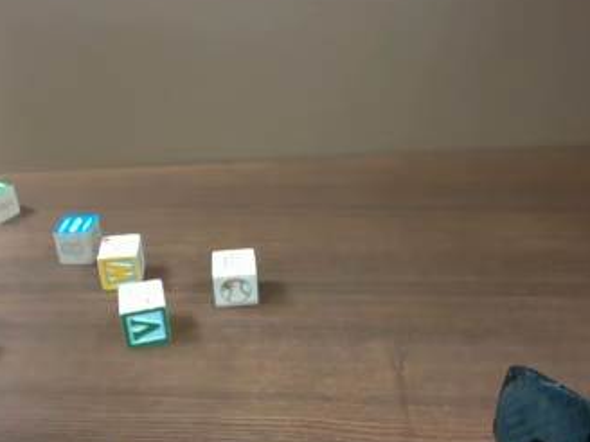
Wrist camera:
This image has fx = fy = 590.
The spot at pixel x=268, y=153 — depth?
Depth: 62.5 cm.
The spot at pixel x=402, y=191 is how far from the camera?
Its depth is about 55.2 cm.
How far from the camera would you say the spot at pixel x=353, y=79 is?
58.8 cm.
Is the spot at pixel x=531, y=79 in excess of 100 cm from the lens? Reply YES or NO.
NO
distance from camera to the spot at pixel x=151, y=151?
Roughly 61.8 cm from the viewpoint.
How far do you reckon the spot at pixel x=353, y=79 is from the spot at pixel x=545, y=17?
Roughly 18.3 cm in a straight line.
